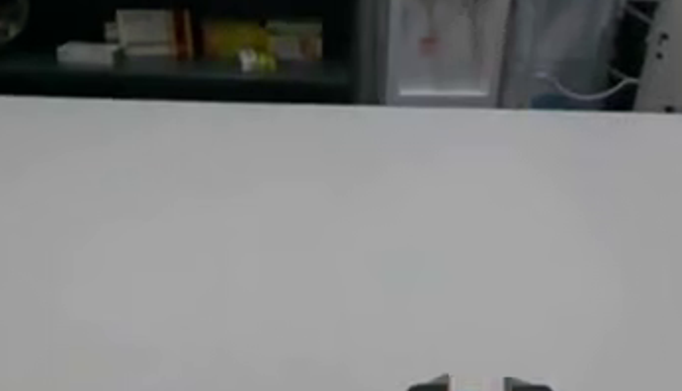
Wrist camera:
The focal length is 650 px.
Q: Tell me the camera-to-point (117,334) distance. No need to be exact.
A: 36 centimetres
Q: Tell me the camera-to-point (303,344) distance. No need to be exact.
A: 35 centimetres
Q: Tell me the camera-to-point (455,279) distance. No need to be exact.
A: 40 centimetres
